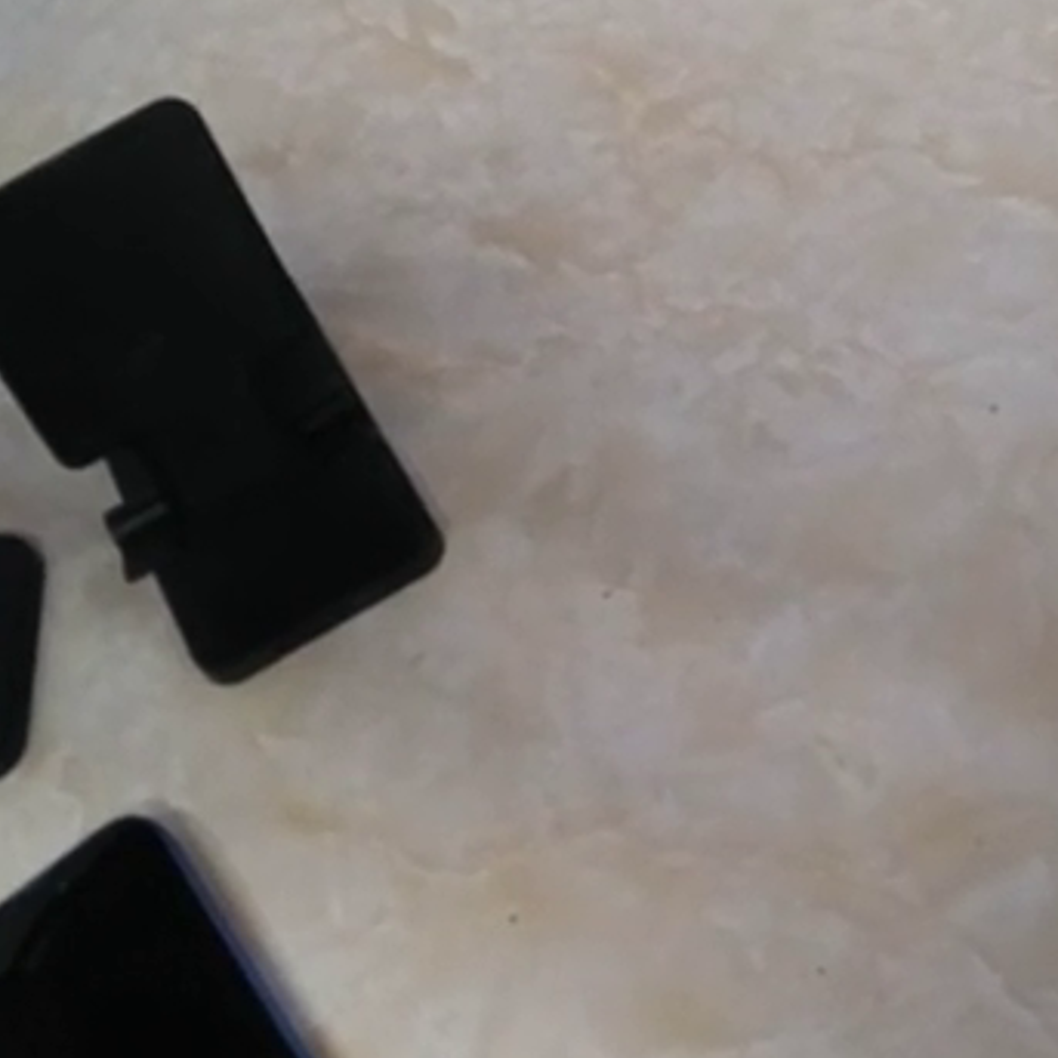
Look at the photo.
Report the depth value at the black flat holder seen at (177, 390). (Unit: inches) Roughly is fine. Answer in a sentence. From the viewpoint of this photo, the black flat holder seen at (177, 390) is 14 inches away.
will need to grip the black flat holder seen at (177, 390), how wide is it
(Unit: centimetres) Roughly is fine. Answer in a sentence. From the image, the width of the black flat holder seen at (177, 390) is estimated at 7 centimetres.
